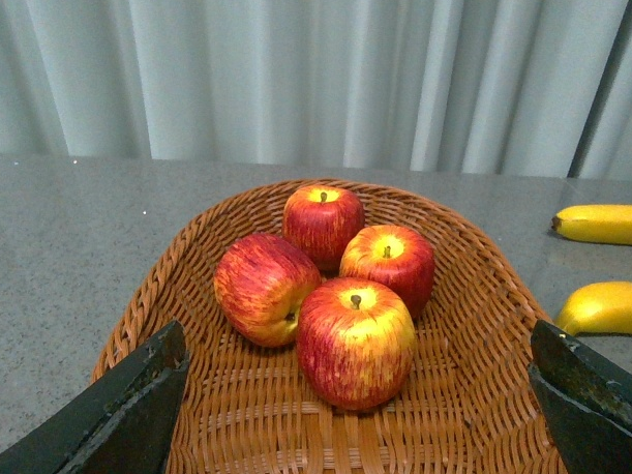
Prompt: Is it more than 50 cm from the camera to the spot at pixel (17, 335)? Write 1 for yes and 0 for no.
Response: 0

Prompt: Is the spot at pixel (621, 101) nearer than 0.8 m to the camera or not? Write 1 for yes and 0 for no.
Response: 1

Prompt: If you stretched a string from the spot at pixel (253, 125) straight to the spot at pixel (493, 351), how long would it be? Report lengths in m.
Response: 0.486

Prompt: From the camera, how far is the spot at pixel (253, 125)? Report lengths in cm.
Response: 62.4

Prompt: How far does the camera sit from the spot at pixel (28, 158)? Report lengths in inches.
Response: 25.8

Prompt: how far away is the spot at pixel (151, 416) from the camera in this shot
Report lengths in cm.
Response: 8.0

